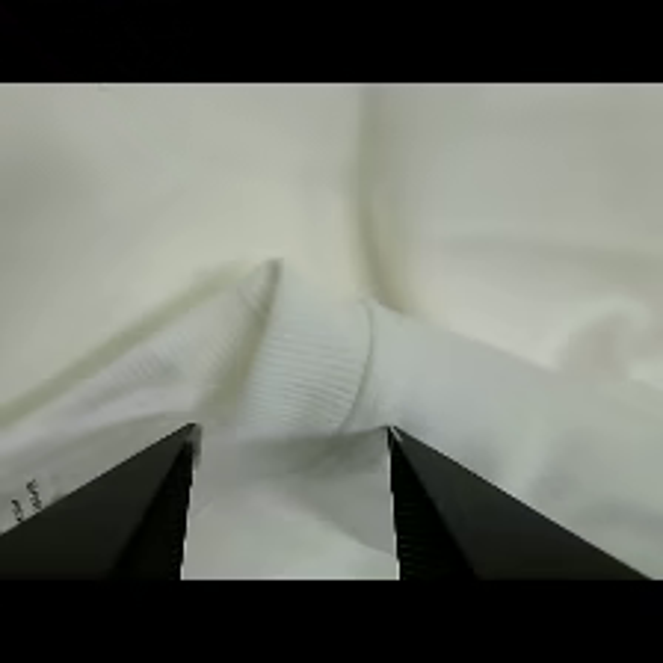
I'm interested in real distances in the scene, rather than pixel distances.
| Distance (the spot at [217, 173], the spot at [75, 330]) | 6 cm |
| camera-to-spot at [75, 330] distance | 18 cm |
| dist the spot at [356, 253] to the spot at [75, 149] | 8 cm |
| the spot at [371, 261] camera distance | 19 cm |
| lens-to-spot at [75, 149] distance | 16 cm |
